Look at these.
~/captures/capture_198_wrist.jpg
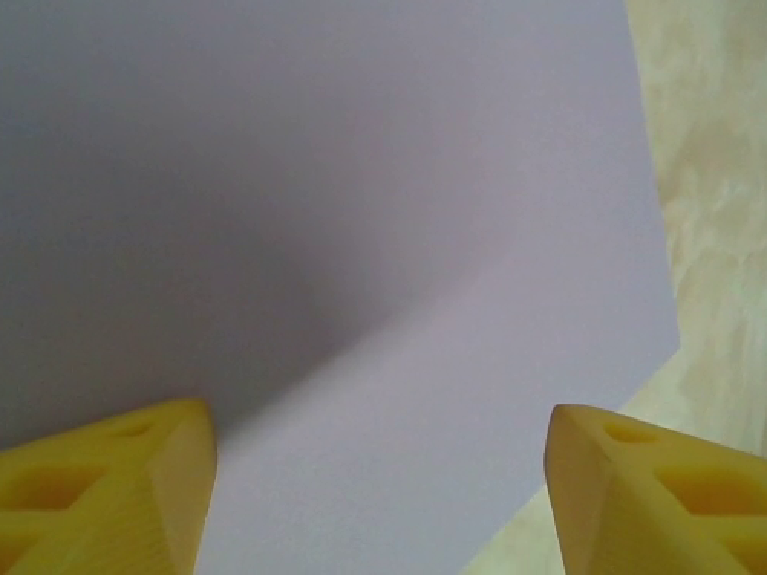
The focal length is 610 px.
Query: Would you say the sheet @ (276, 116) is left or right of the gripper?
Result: left
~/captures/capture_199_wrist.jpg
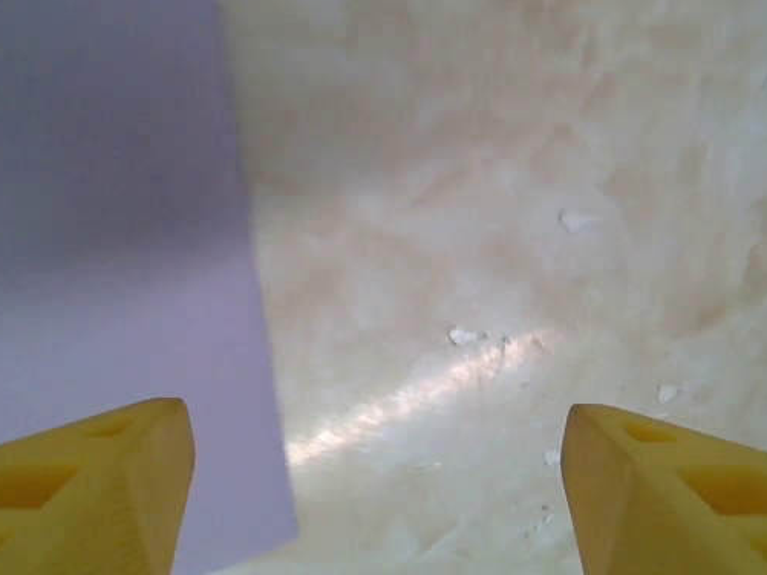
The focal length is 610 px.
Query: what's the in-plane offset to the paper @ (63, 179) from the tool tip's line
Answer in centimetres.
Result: left by 7.9, then up by 1.3
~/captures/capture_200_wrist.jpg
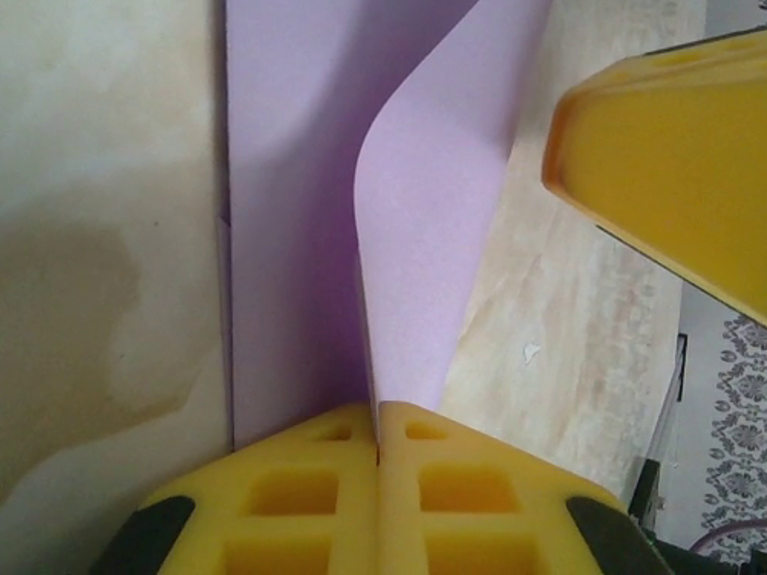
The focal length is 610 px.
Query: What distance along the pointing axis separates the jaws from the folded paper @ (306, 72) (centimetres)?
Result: 1.3
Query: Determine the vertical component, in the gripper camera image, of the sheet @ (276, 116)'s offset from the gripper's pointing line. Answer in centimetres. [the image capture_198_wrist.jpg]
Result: up by 4.3
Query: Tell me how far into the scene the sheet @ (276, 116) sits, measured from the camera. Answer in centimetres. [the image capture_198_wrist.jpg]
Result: 9.7
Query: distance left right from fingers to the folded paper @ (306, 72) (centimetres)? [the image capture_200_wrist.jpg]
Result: left by 1.0
